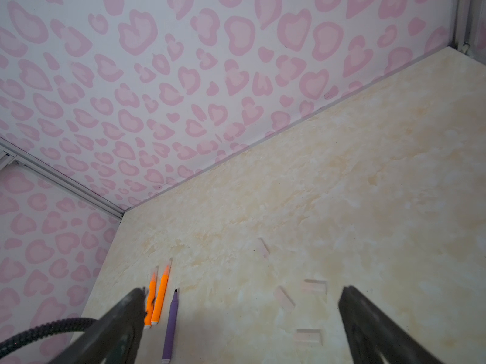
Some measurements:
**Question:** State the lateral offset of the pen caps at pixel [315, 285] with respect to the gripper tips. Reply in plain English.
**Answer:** Best guess: 11.8 cm to the right.

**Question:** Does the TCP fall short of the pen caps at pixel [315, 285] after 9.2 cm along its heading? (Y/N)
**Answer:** Y

